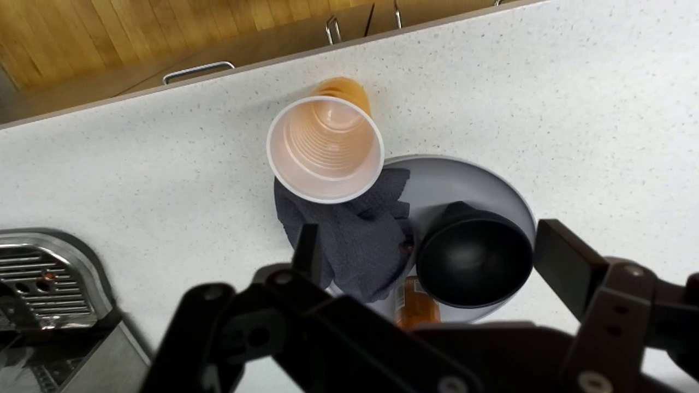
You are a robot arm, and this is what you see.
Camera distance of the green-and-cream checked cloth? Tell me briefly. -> I can't spot any green-and-cream checked cloth.
What depth would a depth sensor at the camera report for the black bowl? Tell me briefly. -> Approximately 45.5 cm.
How far away does the crumpled dark gray cloth sit from the point where this was shot? Tell me briefly. -> Looks like 39.4 cm.
Point to the gray plate, then give the depth in centimeters. -> (448, 180), 44.5 cm
